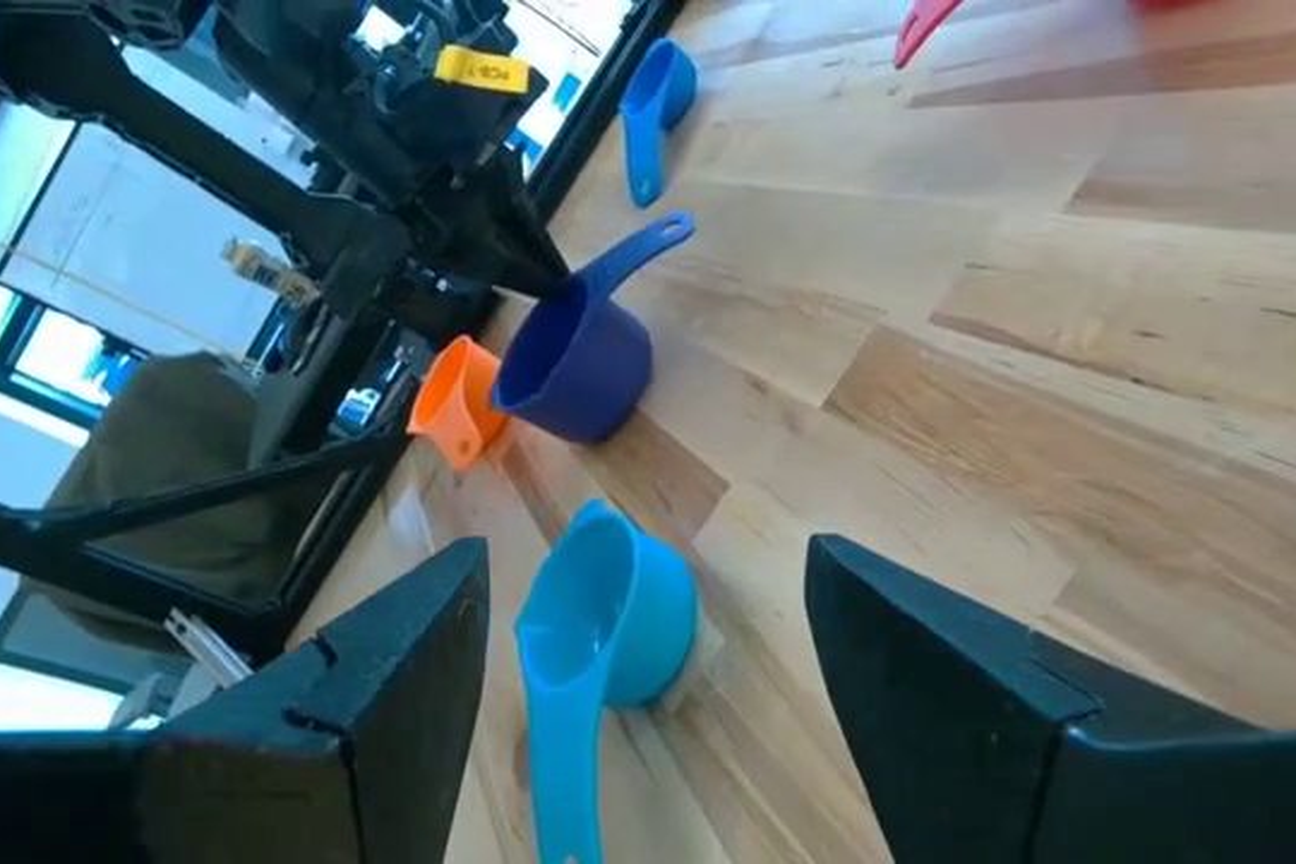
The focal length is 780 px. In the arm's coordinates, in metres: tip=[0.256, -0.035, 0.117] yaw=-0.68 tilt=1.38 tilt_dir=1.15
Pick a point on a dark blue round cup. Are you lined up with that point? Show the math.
Dark blue round cup: pixel (577, 368)
Where the gripper would land if lowered straight down: (1132, 826)
Gap right in the picture ≈ -0.116 m
Gap up in the picture ≈ 0.251 m
Picture right, in the arm's axes = (cos(yaw), sin(yaw)) = (cos(-0.68), sin(-0.68)) = (0.778, -0.629)
Picture up, in the arm's axes = (-sin(yaw), cos(yaw)) = (0.629, 0.778)
Move = gap right × picture right + gap up × picture up = -0.116 × (0.778, -0.629) + 0.251 × (0.629, 0.778) = (0.068, 0.268) m
New position = tip + move = (0.256, -0.035) + (0.068, 0.268) = (0.324, 0.233) m
Distance to move = √(0.068² + 0.268²) = 0.276 m
Lined up (within 0.02 m)? 0.276 ≥ 0.02, so no
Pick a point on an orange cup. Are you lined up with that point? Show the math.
Orange cup: pixel (454, 416)
Where the gripper would land if lowered straight down: (1132, 826)
Gap right in the picture ≈ -0.243 m
Gap up in the picture ≈ 0.337 m
Picture right, in the arm's axes = (cos(yaw), sin(yaw)) = (cos(-0.68), sin(-0.68)) = (0.778, -0.629)
Picture up, in the arm's axes = (-sin(yaw), cos(yaw)) = (0.629, 0.778)
Move = gap right × picture right + gap up × picture up = -0.243 × (0.778, -0.629) + 0.337 × (0.629, 0.778) = (0.023, 0.415) m
New position = tip + move = (0.256, -0.035) + (0.023, 0.415) = (0.279, 0.380) m
Distance to move = √(0.023² + 0.415²) = 0.416 m
Lined up (within 0.02 m)? 0.416 ≥ 0.02, so no
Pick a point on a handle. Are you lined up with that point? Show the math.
Handle: pixel (668, 231)
Where the gripper would land if lowered straight down: (1132, 826)
Gap right in the picture ≈ -0.045 m
Gap up in the picture ≈ 0.293 m
Picture right, in the arm's axes = (cos(yaw), sin(yaw)) = (cos(-0.68), sin(-0.68)) = (0.778, -0.629)
Picture up, in the arm's axes = (-sin(yaw), cos(yaw)) = (0.629, 0.778)
Move = gap right × picture right + gap up × picture up = -0.045 × (0.778, -0.629) + 0.293 × (0.629, 0.778) = (0.149, 0.256) m
New position = tip + move = (0.256, -0.035) + (0.149, 0.256) = (0.405, 0.221) m
Distance to move = √(0.149² + 0.256²) = 0.296 m
Lined up (within 0.02 m)? 0.296 ≥ 0.02, so no
